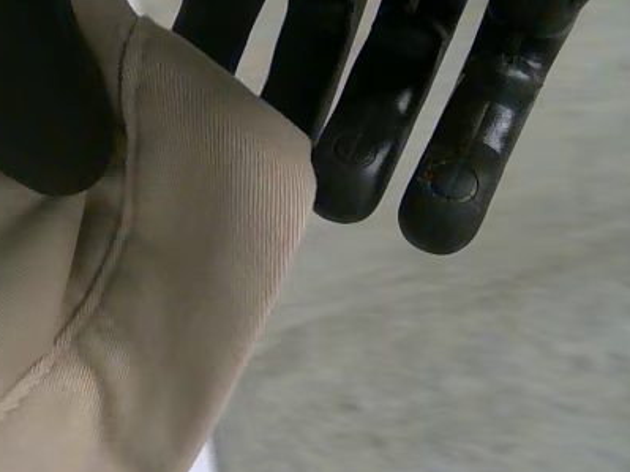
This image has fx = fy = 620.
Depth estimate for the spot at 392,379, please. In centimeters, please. roughly 58.9 centimeters
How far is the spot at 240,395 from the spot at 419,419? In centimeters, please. roughly 17.8 centimeters
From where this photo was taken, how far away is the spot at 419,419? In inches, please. roughly 22.6 inches
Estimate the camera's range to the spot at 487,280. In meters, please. roughly 0.589 meters
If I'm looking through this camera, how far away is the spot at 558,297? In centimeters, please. roughly 56.6 centimeters
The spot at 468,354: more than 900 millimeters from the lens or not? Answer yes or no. no
